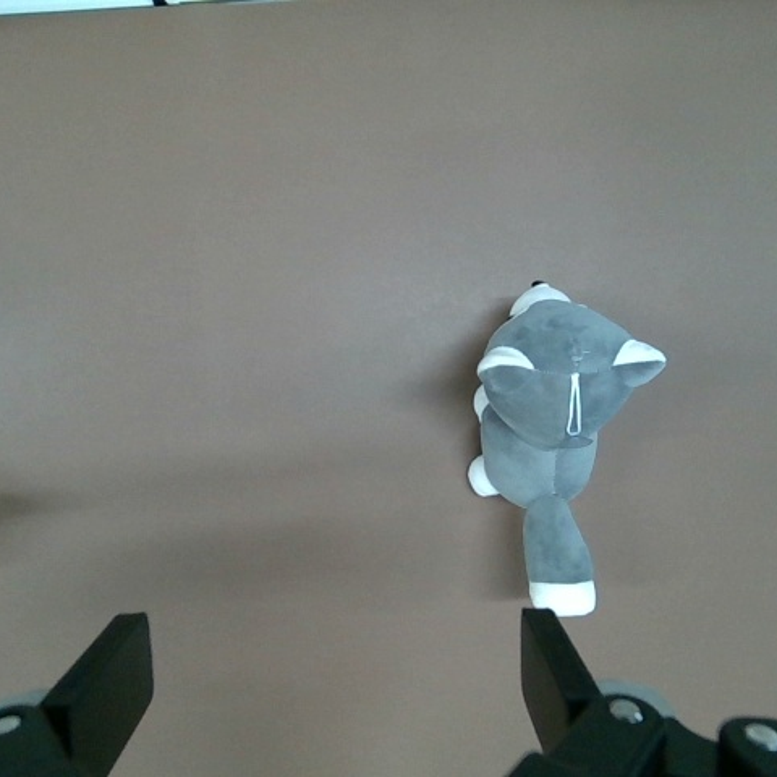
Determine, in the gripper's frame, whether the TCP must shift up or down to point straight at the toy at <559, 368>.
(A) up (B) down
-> A
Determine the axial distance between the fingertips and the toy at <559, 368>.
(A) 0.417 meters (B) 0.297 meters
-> B
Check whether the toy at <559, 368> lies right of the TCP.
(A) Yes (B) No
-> A
